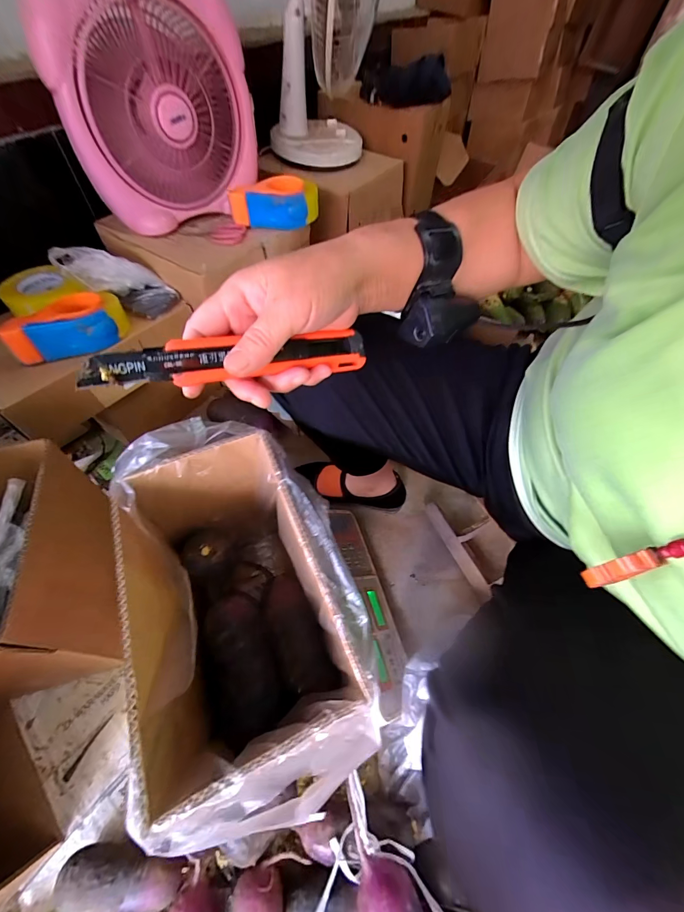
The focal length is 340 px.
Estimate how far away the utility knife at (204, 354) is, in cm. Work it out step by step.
Edge pixels: (81, 370), (363, 349)
Physical size across the line of sight ≈ 19.0 cm
Apparent size = √((363 - 81)² + (370 - 349)²) = 283 px
Distance = focal length × physical size / apparent size = 340 × 19.0 / 283 = 22.8 cm
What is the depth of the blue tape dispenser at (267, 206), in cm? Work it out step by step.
Edge pixels: (229, 205), (318, 201)
Physical size across the line of sight ≈ 18.3 cm
Apparent size = √((318 - 229)² + (205 - 201)²) = 89 px
Distance = focal length × physical size / apparent size = 340 × 18.3 / 89 = 69.9 cm
